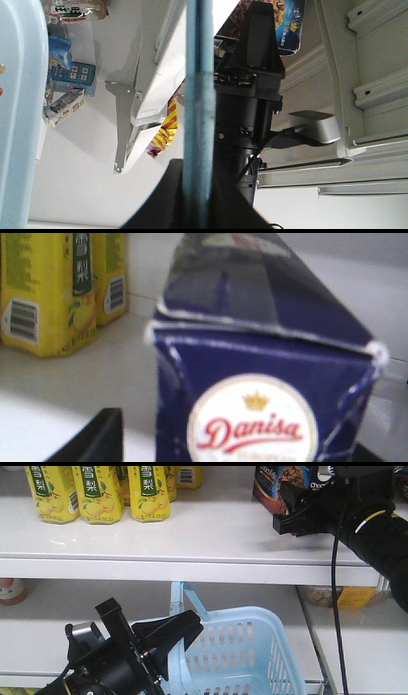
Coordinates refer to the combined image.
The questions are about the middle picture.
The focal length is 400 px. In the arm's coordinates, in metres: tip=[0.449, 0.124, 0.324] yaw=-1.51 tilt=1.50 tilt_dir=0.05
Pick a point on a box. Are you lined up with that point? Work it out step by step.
Box: at (65, 256)
Where the gripper would land if it went straight down: (204, 434)
Gap right in the picture ≈ -0.094 m
Gap up in the picture ≈ 0.182 m
Picture right, in the arm's axes = (cos(yaw), sin(yaw)) = (cos(-1.51), sin(-1.51)) = (0.061, -0.998)
Picture up, in the arm's axes = (-sin(yaw), cos(yaw)) = (0.998, 0.061)
Move = gap right × picture right + gap up × picture up = -0.094 × (0.061, -0.998) + 0.182 × (0.998, 0.061) = (0.176, 0.105) m
Target = tip + move = (0.449, 0.124) + (0.176, 0.105) = (0.625, 0.229) m
Length of the move = √(0.176² + 0.105²) = 0.205 m
Lined up (within 0.02 m)? 0.205 ≥ 0.02, so no
